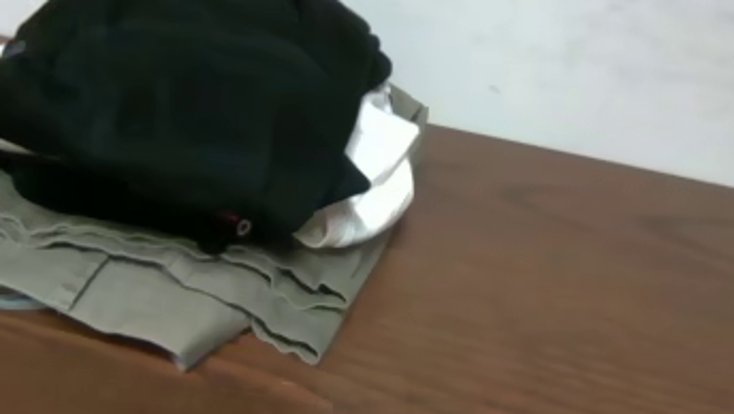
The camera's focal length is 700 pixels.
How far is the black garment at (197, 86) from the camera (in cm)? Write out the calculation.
Actual span ~ 18.3 cm
Edge pixels: (16, 39), (350, 127)
Apparent span = sqrt((350 - 16)**2 + (127 - 39)**2) = 345 px
Distance = focal length * actual span / apparent span = 700 * 18.3 / 345 = 37.1 cm
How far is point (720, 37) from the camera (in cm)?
54.9
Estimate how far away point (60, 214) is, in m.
0.351
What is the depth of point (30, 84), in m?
0.336
